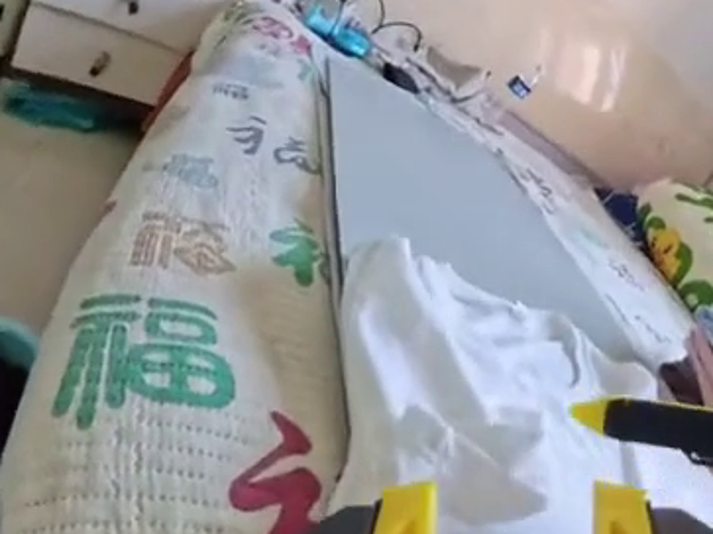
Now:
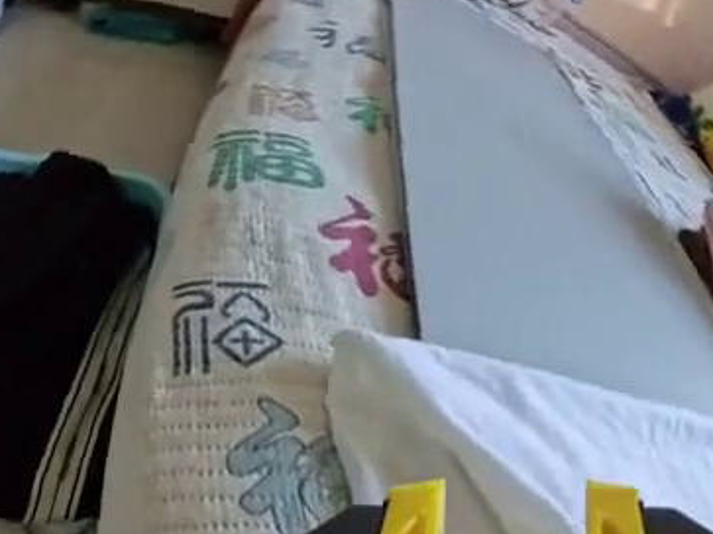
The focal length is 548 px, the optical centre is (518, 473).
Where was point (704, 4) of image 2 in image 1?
[642, 98]
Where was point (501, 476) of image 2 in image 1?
out of view
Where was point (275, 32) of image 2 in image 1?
[186, 131]
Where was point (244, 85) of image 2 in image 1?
[134, 212]
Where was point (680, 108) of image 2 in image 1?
[625, 208]
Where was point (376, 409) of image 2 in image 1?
out of view
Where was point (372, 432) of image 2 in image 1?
out of view
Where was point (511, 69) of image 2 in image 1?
[463, 176]
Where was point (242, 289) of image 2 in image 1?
out of view
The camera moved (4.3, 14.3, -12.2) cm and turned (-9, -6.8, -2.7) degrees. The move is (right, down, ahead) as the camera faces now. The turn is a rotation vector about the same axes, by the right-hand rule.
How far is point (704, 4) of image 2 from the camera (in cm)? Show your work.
Match in image 1: (642, 98)
Lens distortion: too large to triangulate
Estimated depth ≈ 174.7 cm
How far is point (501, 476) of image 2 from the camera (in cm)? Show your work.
Match in image 1: out of view, so can't triangulate
Estimated depth ≈ 31.6 cm
